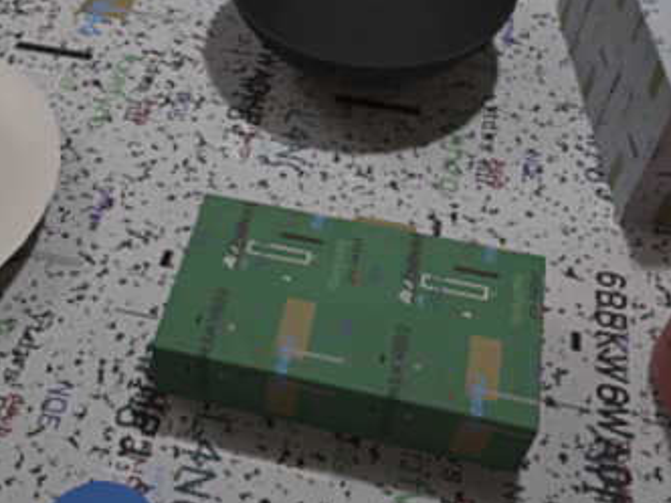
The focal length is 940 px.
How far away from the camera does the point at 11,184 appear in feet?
1.63

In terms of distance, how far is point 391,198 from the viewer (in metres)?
0.53

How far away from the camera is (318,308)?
1.409ft

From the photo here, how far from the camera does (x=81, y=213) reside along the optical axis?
50.3 cm

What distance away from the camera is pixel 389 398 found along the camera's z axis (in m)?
0.41

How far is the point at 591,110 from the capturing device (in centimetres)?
57.7

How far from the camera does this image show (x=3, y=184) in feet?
1.64

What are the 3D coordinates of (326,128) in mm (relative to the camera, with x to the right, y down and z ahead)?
(-6, -73, 559)

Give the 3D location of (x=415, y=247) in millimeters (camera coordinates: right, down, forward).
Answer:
(37, -2, 456)

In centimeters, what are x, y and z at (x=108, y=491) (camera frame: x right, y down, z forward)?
(-9.3, 9.8, 38.2)

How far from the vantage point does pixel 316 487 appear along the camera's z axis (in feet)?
1.38

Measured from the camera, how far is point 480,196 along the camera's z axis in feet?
1.75
